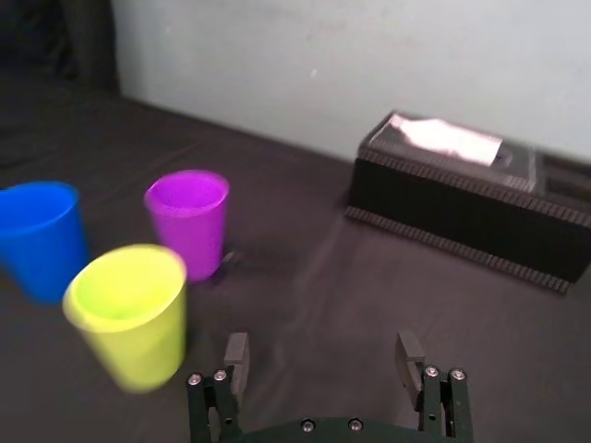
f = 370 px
Operator: Is there a purple cup in view?
Robot: yes
Operator: Find a black tissue box and give the pixel. (Use 'NOT_FOUND' if it's out of view.)
Robot: (462, 198)
Operator: camera to the surface at (116, 129) distance pls
(in millimetres) No need to be exact. Say it as you would aloud.
Robot: five hundred sixty-nine millimetres
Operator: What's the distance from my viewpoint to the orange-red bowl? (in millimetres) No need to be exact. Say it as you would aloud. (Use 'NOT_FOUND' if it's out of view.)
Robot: NOT_FOUND
